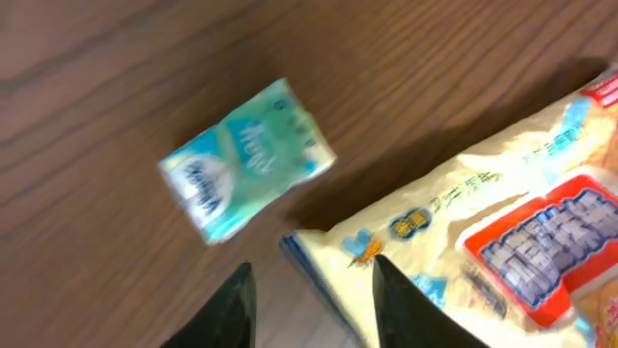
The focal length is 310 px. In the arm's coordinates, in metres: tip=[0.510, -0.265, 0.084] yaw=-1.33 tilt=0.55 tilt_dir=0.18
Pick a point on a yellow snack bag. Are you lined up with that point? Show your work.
Yellow snack bag: at (502, 222)
Spot straight below the gripper: (301, 258)
Offset right in the picture: about 0.097 m
Offset up in the picture: about 0.018 m
Picture right, in the arm's axes = (cos(yaw), sin(yaw)) = (cos(-1.33), sin(-1.33)) = (0.238, -0.971)
Picture up, in the arm's axes = (-sin(yaw), cos(yaw)) = (0.971, 0.238)
Move = offset right * picture right + offset up * picture up = 0.097 * (0.238, -0.971) + 0.018 * (0.971, 0.238) = (0.041, -0.090) m
Goal = tip + move = (0.510, -0.265) + (0.041, -0.090) = (0.551, -0.355) m
Length of the move = sqrt(0.041^2 + (-0.090)^2) = 0.099 m
Lined up (within 0.02 m)? 0.099 >= 0.02, so no
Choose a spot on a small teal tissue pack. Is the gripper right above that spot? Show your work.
Small teal tissue pack: at (246, 159)
Spot straight below the gripper: (301, 258)
Offset right in the picture: about -0.028 m
Offset up in the picture: about 0.047 m
Picture right, in the arm's axes = (cos(yaw), sin(yaw)) = (cos(-1.33), sin(-1.33)) = (0.238, -0.971)
Picture up, in the arm's axes = (-sin(yaw), cos(yaw)) = (0.971, 0.238)
Move = offset right * picture right + offset up * picture up = -0.028 * (0.238, -0.971) + 0.047 * (0.971, 0.238) = (0.039, 0.038) m
Goal = tip + move = (0.510, -0.265) + (0.039, 0.038) = (0.549, -0.227) m
Length of the move = sqrt(0.039^2 + 0.038^2) = 0.054 m
Lined up (within 0.02 m)? 0.054 >= 0.02, so no
